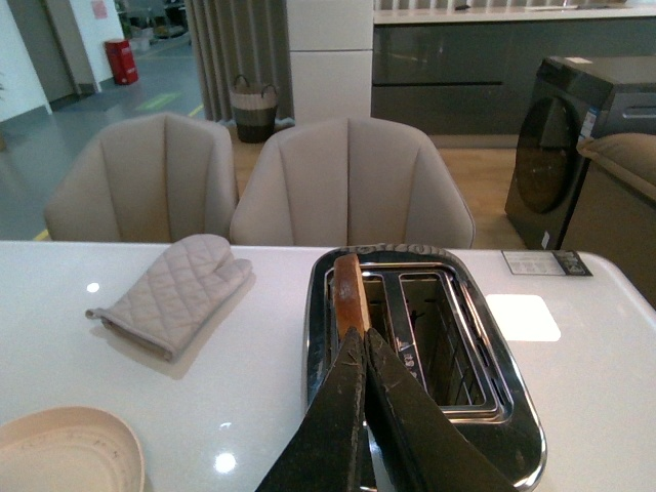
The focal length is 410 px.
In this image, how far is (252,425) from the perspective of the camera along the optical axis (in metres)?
0.46

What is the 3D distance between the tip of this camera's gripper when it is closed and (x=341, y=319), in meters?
0.19

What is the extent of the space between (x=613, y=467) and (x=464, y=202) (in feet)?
1.74

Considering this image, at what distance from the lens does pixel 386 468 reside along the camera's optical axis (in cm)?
7.6

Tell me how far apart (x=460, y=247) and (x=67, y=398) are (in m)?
0.70

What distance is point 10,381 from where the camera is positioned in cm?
51.8

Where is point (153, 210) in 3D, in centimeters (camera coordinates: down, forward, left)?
(-9.8, 100.3, 43.1)

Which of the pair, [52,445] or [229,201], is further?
[229,201]

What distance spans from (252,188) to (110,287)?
332mm

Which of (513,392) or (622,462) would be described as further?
(622,462)

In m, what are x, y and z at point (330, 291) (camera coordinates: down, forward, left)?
(0.037, 0.368, -0.002)

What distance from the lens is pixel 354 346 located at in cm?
8.9

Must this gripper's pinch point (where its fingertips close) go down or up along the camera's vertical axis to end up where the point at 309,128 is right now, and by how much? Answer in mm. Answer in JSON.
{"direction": "up", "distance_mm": 286}

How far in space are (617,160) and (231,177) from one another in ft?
4.27

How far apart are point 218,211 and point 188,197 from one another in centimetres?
12.6

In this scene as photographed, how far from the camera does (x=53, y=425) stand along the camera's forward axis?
439 millimetres

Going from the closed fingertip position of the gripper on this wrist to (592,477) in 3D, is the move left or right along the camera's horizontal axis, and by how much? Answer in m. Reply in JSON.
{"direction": "right", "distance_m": 0.261}

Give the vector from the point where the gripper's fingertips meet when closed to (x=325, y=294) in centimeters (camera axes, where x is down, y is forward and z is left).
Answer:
(1.6, 25.9, 1.0)

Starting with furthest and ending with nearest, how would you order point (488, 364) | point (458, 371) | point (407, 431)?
1. point (458, 371)
2. point (488, 364)
3. point (407, 431)

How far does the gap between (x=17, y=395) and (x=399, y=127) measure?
809 millimetres

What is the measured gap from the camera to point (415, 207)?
0.88 m

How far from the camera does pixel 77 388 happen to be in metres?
0.51

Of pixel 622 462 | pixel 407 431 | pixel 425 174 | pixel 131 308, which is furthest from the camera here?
pixel 425 174

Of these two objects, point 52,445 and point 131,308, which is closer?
point 52,445

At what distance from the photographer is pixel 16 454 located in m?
0.42

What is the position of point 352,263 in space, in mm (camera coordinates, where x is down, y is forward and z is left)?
(11, 333, -20)

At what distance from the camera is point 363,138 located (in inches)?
34.97
